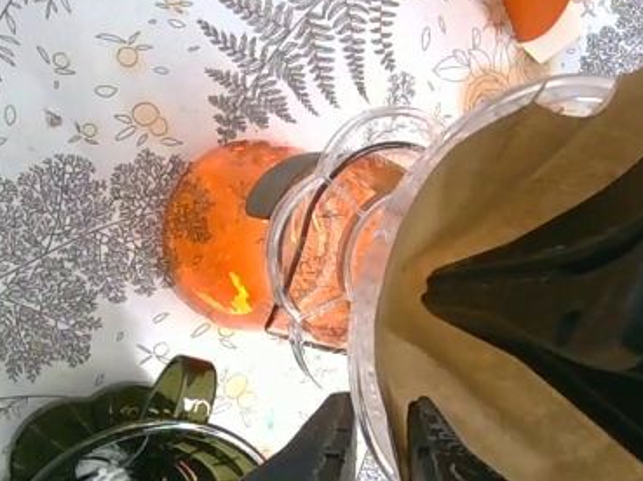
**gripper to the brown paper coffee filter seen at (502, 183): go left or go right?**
right

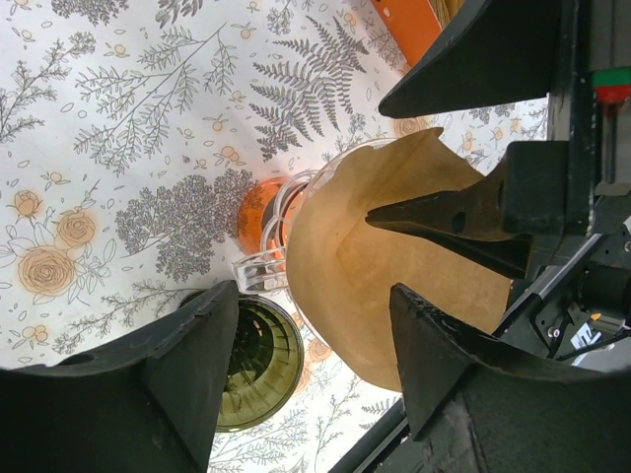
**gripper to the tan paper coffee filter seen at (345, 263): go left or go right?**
right

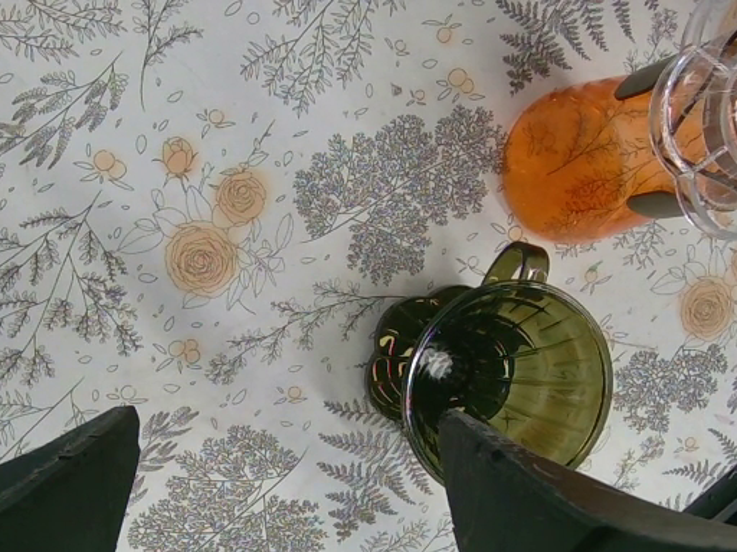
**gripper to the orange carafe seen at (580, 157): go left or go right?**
right

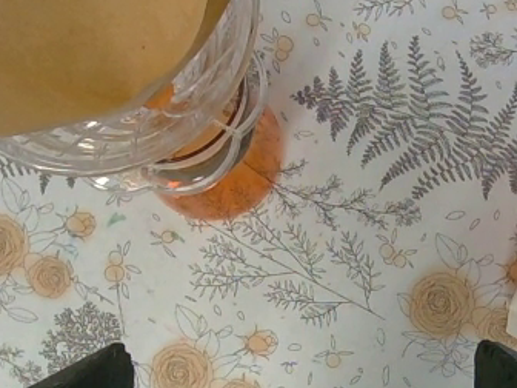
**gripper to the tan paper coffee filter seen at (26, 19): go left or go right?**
left

